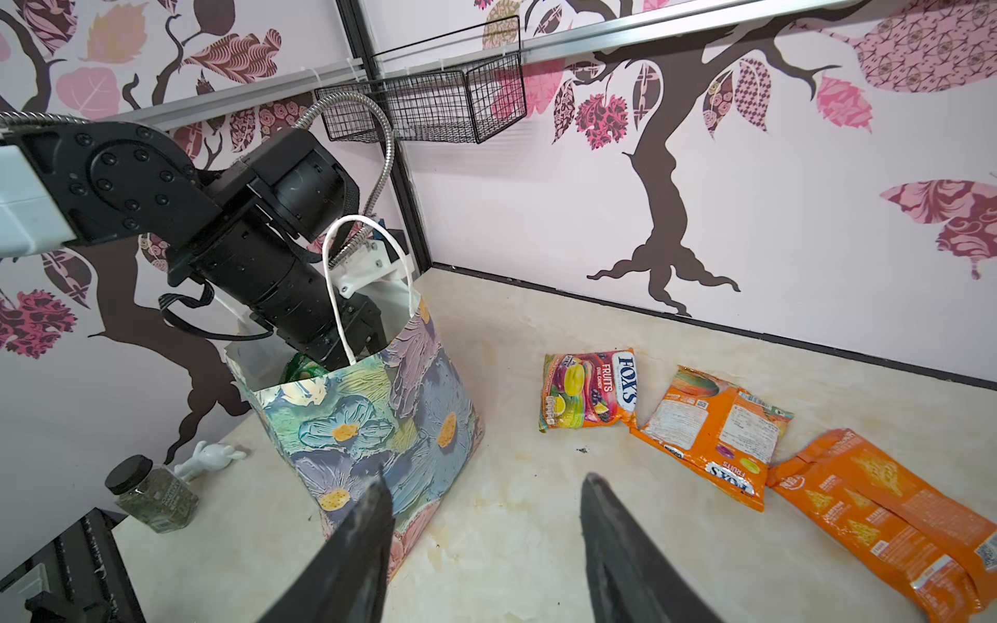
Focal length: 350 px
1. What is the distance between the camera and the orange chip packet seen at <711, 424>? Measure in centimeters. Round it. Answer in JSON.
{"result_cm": 41}
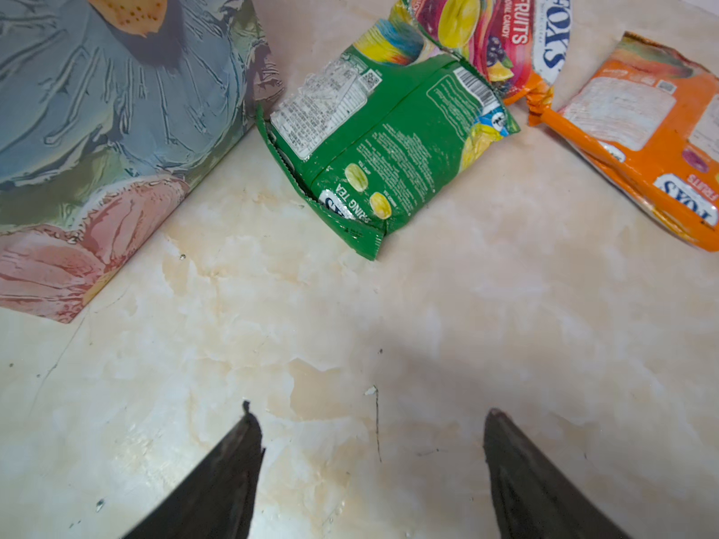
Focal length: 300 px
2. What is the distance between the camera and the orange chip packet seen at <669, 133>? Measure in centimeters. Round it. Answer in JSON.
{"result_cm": 20}
